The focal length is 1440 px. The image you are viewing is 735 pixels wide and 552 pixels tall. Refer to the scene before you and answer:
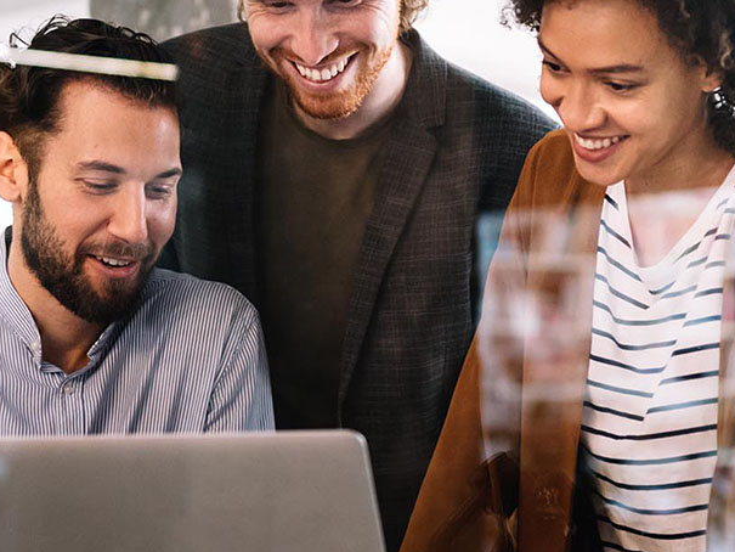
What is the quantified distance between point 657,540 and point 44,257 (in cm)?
82

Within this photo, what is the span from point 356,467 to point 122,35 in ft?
2.44

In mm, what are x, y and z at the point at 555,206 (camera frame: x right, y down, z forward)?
(206, -76, 1565)

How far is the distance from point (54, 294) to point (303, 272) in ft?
1.01

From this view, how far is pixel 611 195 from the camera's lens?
4.97 ft

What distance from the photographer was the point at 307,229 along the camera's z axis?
1.75 metres

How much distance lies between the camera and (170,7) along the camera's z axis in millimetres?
1880

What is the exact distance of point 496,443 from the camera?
1.60 meters

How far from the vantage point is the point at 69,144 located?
177 centimetres

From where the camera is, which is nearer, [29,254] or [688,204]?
[688,204]

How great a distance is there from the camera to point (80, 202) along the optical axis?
177cm

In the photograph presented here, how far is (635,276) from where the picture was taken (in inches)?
59.0

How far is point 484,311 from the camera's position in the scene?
1629mm

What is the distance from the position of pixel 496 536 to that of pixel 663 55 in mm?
558

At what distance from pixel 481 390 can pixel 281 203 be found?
1.16ft

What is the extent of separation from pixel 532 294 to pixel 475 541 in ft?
0.94

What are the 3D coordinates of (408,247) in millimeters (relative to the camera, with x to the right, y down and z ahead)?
(49, -33, 1688)

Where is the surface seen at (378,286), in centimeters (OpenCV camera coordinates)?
(1, 1, 170)

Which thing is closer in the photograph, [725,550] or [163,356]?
[725,550]

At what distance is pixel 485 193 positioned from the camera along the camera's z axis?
1640 mm

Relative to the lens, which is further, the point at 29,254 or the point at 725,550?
the point at 29,254
